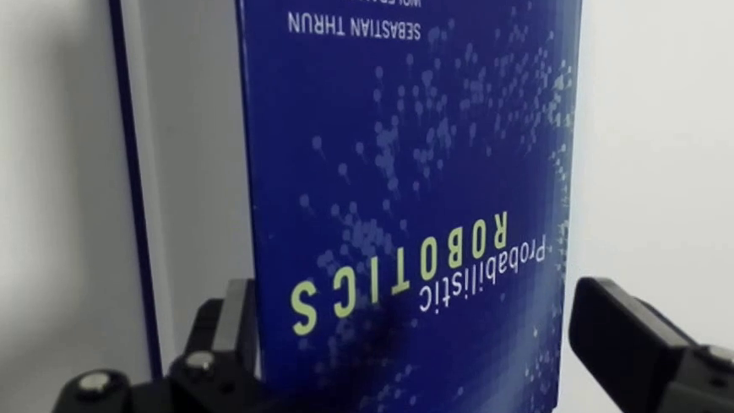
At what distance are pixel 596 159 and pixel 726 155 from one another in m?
0.111

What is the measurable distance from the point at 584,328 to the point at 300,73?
104 mm

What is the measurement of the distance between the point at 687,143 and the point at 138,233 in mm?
326

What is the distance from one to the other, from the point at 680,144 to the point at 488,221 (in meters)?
0.203

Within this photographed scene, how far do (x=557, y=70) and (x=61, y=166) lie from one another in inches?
8.41

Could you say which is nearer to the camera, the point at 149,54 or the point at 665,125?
the point at 149,54

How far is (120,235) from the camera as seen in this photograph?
0.225 meters

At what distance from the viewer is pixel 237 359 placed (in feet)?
0.380

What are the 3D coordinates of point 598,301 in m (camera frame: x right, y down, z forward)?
(0.059, 0.025, 0.156)

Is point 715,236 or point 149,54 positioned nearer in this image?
point 149,54

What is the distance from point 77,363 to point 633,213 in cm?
31.5

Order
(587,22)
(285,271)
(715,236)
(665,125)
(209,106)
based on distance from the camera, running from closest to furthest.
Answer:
(285,271) → (209,106) → (587,22) → (665,125) → (715,236)

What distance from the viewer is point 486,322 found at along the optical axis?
24.0 cm

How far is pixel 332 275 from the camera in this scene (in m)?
0.172

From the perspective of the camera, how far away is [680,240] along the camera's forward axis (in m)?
0.387

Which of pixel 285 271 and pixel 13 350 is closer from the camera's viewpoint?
pixel 285 271

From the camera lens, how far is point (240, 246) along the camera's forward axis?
246 millimetres

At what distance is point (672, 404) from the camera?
0.329 feet

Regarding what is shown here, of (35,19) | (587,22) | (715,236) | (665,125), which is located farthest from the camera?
(715,236)

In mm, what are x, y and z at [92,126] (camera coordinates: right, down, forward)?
(-106, -31, 215)

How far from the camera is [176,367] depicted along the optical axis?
0.363 feet

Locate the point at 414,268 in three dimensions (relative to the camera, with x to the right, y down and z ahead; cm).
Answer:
(1.6, 2.2, 20.1)

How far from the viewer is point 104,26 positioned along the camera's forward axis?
0.213 metres
